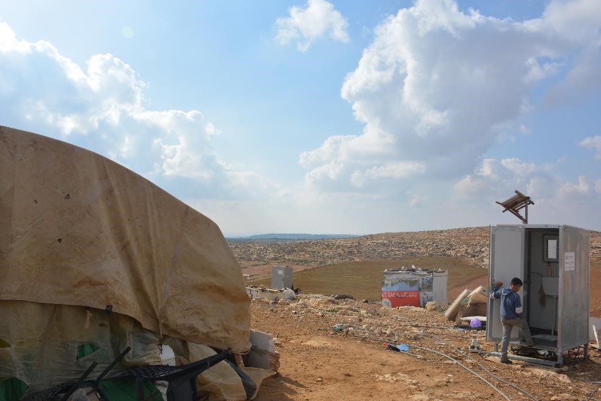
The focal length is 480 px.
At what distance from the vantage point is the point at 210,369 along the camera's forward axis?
212 inches

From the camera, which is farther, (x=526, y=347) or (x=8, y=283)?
(x=526, y=347)

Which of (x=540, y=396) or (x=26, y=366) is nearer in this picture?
(x=26, y=366)

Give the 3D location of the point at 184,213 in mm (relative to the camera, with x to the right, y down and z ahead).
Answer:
(-1361, 155, 5616)

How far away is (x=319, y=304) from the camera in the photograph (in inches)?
629

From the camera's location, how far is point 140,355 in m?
4.76

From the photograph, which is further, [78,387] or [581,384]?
[581,384]

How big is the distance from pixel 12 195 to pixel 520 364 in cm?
889

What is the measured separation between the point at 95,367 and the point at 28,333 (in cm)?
67

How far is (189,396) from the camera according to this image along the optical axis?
4.64 meters

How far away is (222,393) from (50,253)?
7.78ft

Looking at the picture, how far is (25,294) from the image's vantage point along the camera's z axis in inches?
169

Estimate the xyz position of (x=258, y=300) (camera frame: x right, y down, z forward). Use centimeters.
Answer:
(-143, 342, 1633)

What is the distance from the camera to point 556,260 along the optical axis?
10.3 m

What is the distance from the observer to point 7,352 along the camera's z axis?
4087 mm

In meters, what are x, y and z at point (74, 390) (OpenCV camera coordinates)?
(-1.96, 1.65, 4.16)

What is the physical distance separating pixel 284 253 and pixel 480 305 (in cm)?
5359

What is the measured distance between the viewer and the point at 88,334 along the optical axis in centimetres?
464

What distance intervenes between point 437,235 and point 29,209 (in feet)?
232

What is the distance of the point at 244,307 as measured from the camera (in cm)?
608

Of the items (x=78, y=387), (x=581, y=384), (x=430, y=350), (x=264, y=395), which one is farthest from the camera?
(x=430, y=350)

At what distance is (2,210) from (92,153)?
1.00 metres

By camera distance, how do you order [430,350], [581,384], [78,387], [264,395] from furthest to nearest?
[430,350] > [581,384] > [264,395] > [78,387]
